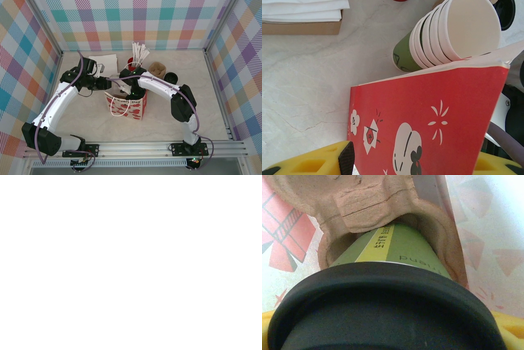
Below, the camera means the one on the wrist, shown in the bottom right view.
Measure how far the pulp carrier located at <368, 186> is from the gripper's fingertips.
9.3 cm in a straight line.
